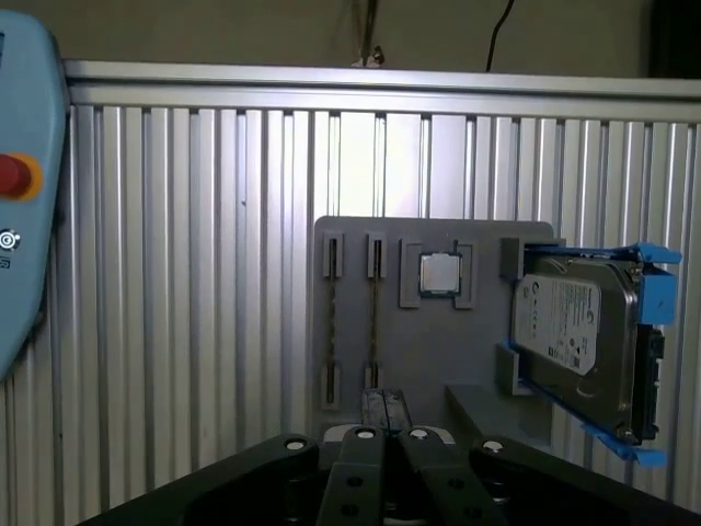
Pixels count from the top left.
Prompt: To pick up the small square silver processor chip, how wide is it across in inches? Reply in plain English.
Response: Probably around 1.3 inches.

